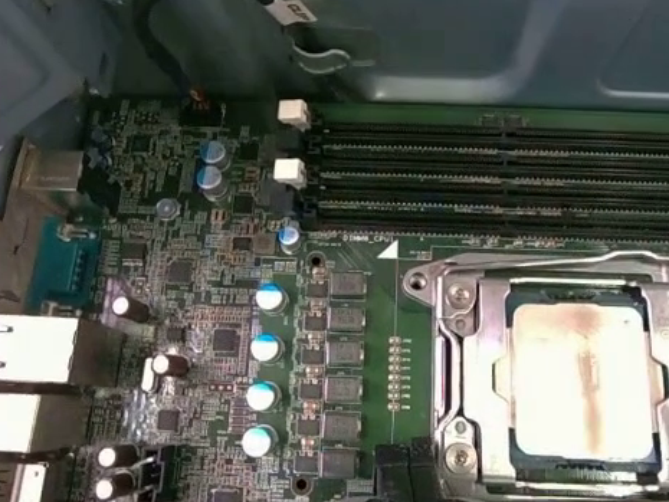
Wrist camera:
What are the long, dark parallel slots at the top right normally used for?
They are normally used to hold memory modules.

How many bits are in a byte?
Eight bits

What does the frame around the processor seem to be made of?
It seems to be made of metal.

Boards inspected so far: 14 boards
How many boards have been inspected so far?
14 boards

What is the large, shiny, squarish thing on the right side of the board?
It is a computer processor sitting in its socket.

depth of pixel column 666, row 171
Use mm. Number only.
177

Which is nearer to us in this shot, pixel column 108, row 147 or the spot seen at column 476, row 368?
spot seen at column 476, row 368

